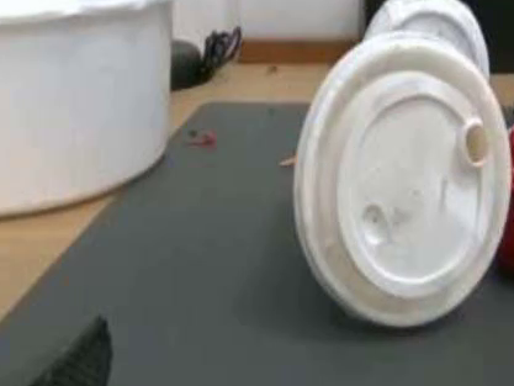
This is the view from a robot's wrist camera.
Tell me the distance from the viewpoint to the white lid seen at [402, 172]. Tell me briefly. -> About 23.0 centimeters from the camera.
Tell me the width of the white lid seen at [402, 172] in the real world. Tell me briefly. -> 8.6 centimeters or so.
